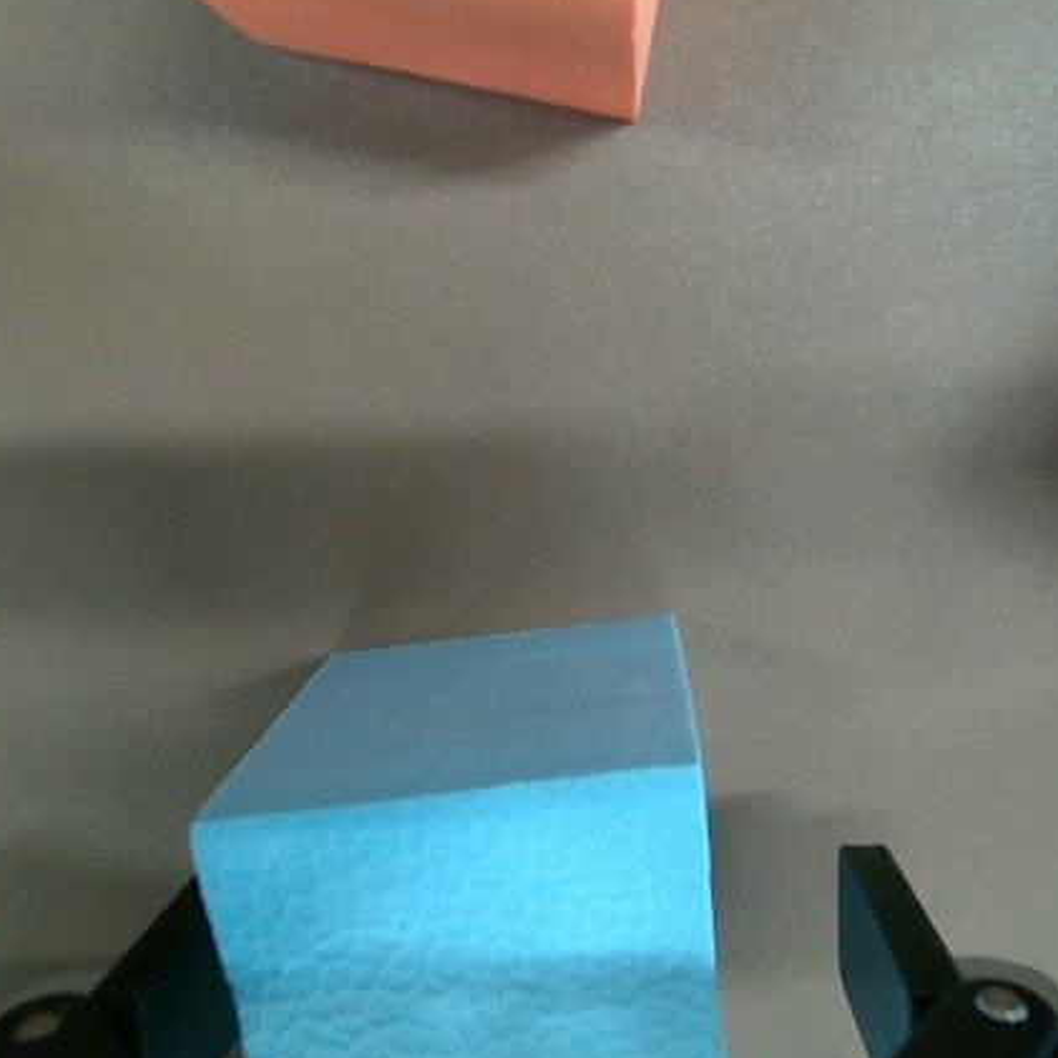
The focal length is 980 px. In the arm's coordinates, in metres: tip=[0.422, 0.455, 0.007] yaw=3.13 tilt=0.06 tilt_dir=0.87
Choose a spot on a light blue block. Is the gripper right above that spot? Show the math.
Light blue block: at (451, 860)
Where the gripper would land: (552, 865)
Offset right in the picture ≈ -0.005 m
Offset up in the picture ≈ 0.029 m
Picture right, in the arm's axes = (cos(yaw), sin(yaw)) = (cos(3.13), sin(3.13)) = (-1.000, 0.012)
Picture up, in the arm's axes = (-sin(yaw), cos(yaw)) = (-0.012, -1.000)
Move = offset right × picture right + offset up × picture up = -0.005 × (-1.000, 0.012) + 0.029 × (-0.012, -1.000) = (0.005, -0.029) m
New position = tip + move = (0.422, 0.455) + (0.005, -0.029) = (0.427, 0.426) m
Distance to move = √(0.005² + (-0.029)²) = 0.029 m
Lined up (within 0.02 m)? 0.029 ≥ 0.02, so no
